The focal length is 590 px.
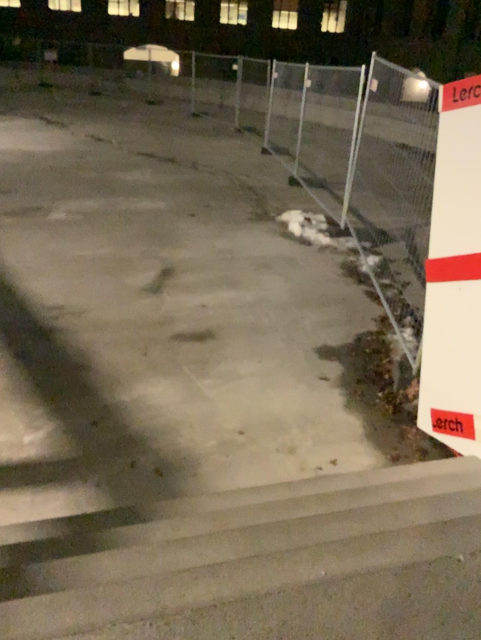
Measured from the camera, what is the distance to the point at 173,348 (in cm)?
455

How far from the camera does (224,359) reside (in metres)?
4.47

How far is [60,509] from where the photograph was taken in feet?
9.22

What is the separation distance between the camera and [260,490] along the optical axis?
299 cm

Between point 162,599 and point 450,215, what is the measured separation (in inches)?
104

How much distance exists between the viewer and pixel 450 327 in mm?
3510

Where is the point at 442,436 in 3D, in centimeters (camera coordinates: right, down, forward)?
(122, 70, 356)

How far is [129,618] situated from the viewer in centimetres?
164

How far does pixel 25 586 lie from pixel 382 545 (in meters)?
1.22

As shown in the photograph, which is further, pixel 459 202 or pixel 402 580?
pixel 459 202

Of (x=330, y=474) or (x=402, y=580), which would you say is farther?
(x=330, y=474)

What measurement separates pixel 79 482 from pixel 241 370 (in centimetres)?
157

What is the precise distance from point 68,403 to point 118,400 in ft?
1.03

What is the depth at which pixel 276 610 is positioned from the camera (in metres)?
1.61

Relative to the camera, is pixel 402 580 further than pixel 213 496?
No

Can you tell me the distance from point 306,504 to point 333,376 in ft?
5.86

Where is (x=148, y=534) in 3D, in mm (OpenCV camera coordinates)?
(-377, 877, 2404)

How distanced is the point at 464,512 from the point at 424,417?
4.56 feet

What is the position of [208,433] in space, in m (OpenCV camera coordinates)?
(-0.20, 0.71, 3.65)

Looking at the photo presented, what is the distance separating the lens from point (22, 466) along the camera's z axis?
3250 mm

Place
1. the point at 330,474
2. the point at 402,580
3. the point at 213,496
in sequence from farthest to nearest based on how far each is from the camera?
1. the point at 330,474
2. the point at 213,496
3. the point at 402,580

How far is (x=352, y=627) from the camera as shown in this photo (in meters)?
1.57

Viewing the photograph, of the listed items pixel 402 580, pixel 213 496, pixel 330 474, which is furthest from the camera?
pixel 330 474
